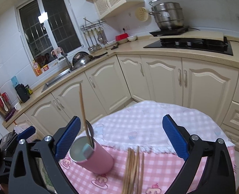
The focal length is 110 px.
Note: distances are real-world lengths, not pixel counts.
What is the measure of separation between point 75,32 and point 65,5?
573 millimetres

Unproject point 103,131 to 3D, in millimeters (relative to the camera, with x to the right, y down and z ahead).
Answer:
(-59, 130, 384)

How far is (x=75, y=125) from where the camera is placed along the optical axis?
0.10 m

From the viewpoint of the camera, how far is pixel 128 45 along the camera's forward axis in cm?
127.4

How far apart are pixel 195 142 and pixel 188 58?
645mm

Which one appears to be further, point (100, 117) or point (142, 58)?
point (100, 117)

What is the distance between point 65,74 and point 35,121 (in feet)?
2.38

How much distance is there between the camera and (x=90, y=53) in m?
1.53

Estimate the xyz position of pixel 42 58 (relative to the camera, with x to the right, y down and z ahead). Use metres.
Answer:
(-1.208, -0.560, 1.244)

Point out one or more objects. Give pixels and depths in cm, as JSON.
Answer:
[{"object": "small round table", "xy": [146, 115], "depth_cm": 37.6}, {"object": "cup", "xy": [95, 159], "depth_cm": 20.5}]

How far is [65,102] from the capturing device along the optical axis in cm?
104.5

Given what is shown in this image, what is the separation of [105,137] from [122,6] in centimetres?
144.7

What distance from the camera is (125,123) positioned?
0.38 meters

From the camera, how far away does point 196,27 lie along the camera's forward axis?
68.5cm

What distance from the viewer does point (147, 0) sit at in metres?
0.87

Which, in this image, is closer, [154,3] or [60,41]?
[154,3]

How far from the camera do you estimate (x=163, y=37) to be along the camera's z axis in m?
0.69

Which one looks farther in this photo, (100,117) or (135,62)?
(100,117)
